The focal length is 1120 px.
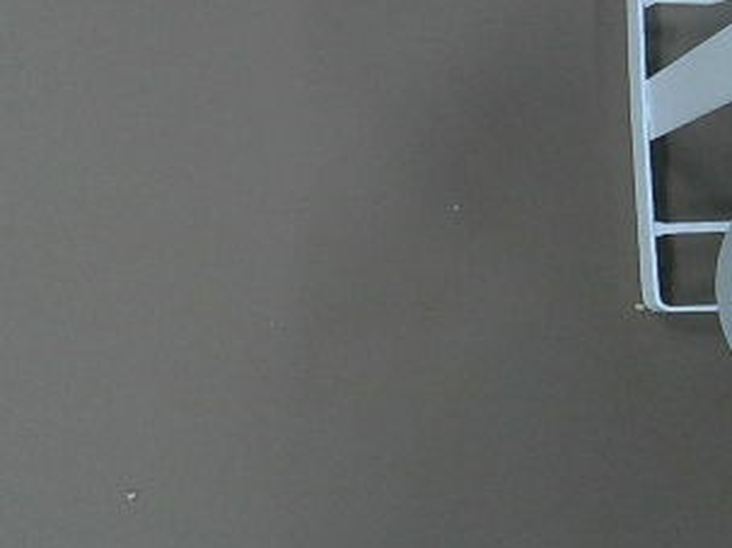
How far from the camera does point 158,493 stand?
0.377 meters

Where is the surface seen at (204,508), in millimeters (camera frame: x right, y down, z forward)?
(-54, 78, 377)

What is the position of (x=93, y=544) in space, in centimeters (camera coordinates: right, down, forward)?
(-9.1, 9.0, 37.5)

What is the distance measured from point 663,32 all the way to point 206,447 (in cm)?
21.0

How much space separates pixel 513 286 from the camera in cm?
38.5

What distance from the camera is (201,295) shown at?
0.380m

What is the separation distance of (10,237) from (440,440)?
6.35 inches

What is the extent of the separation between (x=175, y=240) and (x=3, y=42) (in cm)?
9.2

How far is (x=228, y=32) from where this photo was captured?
384mm

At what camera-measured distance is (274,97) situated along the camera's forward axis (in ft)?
1.259

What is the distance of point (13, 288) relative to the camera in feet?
1.236

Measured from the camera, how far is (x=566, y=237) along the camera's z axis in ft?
1.269

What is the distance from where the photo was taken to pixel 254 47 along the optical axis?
0.384 metres

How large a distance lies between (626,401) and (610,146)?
0.283 feet

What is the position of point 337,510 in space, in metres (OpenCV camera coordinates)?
(-0.010, 0.079, 0.380)

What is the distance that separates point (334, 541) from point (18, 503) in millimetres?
107

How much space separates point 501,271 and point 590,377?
0.046 metres

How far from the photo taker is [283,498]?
379mm
